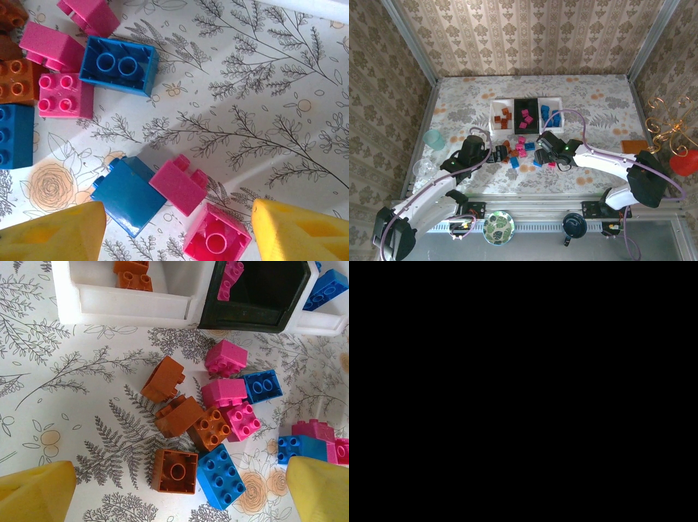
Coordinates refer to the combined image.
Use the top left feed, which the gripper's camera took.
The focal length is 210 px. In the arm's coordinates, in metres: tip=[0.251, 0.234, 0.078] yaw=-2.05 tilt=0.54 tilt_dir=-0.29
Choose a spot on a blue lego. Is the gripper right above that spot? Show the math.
Blue lego: pixel (128, 194)
Where the gripper would land: (184, 194)
Error right in the picture ≈ -0.035 m
Error up in the picture ≈ 0.000 m
Picture right, in the arm's axes = (cos(yaw), sin(yaw)) = (cos(-2.05), sin(-2.05)) = (-0.461, -0.887)
Picture up, in the arm's axes = (-sin(yaw), cos(yaw)) = (0.887, -0.461)
Move = error right * picture right + error up * picture up = -0.035 * (-0.461, -0.887) + 0.000 * (0.887, -0.461) = (0.016, 0.031) m
New position = tip + move = (0.251, 0.234) + (0.016, 0.031) = (0.267, 0.265) m
Length of the move = sqrt(0.016^2 + 0.031^2) = 0.035 m
Lined up (within 0.02 m)? 0.035 >= 0.02, so no
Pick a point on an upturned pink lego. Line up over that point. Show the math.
Upturned pink lego: pixel (217, 239)
Where the gripper would land: (184, 194)
Error right in the picture ≈ 0.020 m
Error up in the picture ≈ -0.031 m
Picture right, in the arm's axes = (cos(yaw), sin(yaw)) = (cos(-2.05), sin(-2.05)) = (-0.461, -0.887)
Picture up, in the arm's axes = (-sin(yaw), cos(yaw)) = (0.887, -0.461)
Move = error right * picture right + error up * picture up = 0.020 * (-0.461, -0.887) + (-0.031) * (0.887, -0.461) = (-0.037, -0.003) m
New position = tip + move = (0.251, 0.234) + (-0.037, -0.003) = (0.214, 0.231) m
Length of the move = sqrt((-0.037)^2 + (-0.003)^2) = 0.037 m
Lined up to begin with (within 0.02 m)? 0.037 >= 0.02, so no
